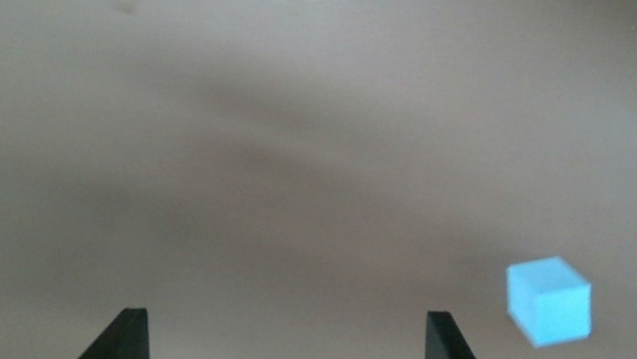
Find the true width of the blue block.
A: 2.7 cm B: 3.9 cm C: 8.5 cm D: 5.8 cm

C

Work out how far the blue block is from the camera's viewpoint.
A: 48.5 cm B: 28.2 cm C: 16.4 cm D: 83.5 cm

A

